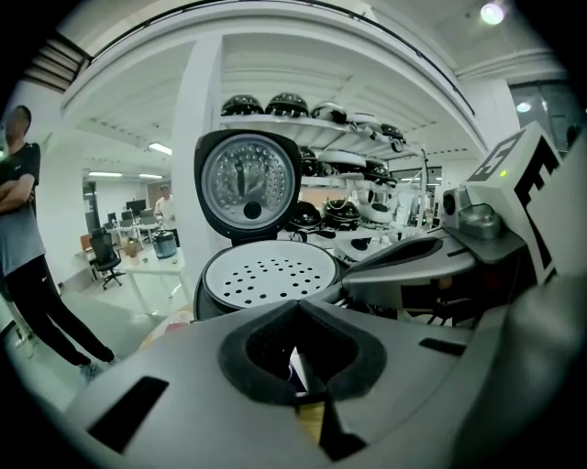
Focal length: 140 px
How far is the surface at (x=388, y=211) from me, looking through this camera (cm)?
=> 117.8 cm
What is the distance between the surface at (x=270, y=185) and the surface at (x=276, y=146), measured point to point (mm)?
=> 100 mm
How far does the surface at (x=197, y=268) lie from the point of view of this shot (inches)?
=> 31.4 in
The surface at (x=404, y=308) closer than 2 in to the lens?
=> No
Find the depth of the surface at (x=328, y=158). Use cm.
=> 96.1 cm
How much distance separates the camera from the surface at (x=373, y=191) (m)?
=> 1.021 m
